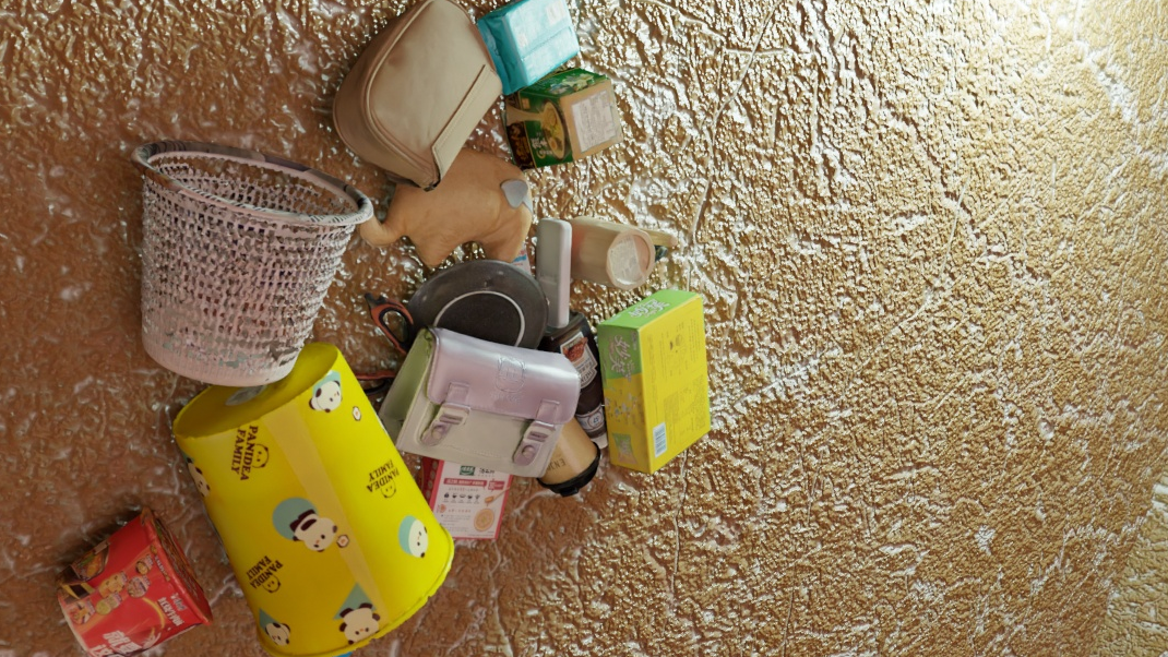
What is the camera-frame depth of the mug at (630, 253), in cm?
127.7
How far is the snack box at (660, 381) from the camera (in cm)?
135.6
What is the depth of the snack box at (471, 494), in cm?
125.3
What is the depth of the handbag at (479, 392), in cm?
115.9
